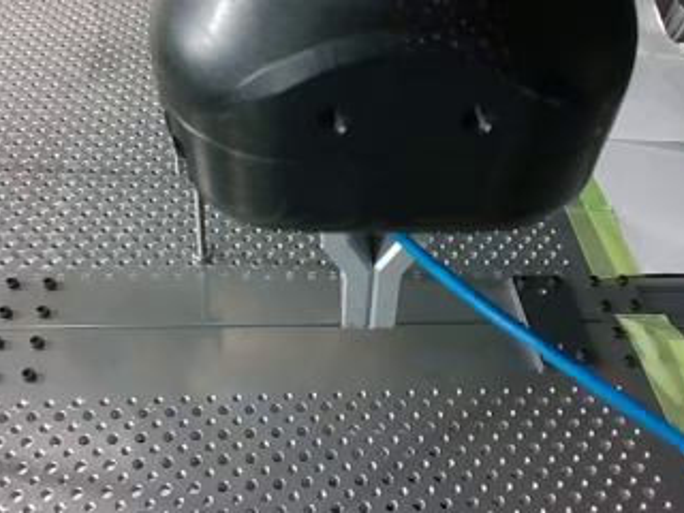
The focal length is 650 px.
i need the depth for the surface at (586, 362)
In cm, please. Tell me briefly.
Along the camera's viewing axis, the surface at (586, 362) is 56.9 centimeters out.
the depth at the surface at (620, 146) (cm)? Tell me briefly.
The surface at (620, 146) lies at roughly 78.7 centimeters from the camera.
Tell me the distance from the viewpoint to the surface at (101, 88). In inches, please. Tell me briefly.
The distance between the lens and the surface at (101, 88) is 29.0 inches.
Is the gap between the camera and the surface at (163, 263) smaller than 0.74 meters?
Yes
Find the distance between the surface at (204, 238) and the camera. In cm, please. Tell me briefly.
In this image, the depth of the surface at (204, 238) is roughly 57.8 centimeters.
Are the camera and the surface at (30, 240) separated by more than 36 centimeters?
Yes
